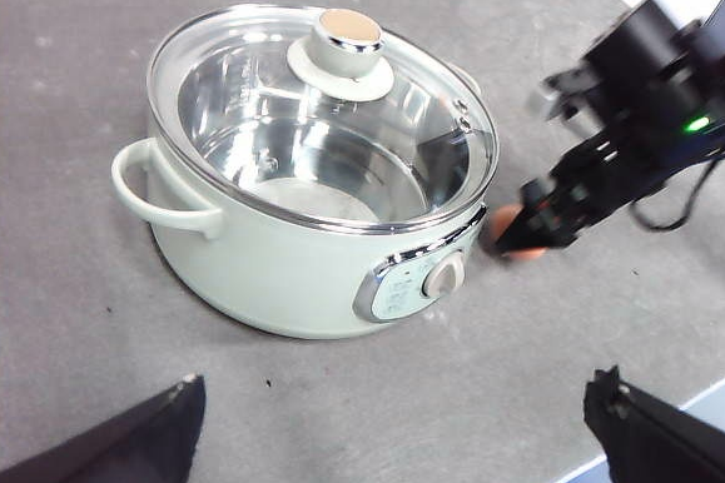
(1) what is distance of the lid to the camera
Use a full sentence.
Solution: From where the picture was taken, the lid is about 17.7 inches away.
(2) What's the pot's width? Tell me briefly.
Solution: The breadth of the pot is about 8.7 inches.
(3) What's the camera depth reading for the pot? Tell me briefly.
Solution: The pot appears at a camera distance of 13.8 inches.
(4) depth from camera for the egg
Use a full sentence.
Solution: As far as I can tell, the egg is 20.9 inches from the camera.
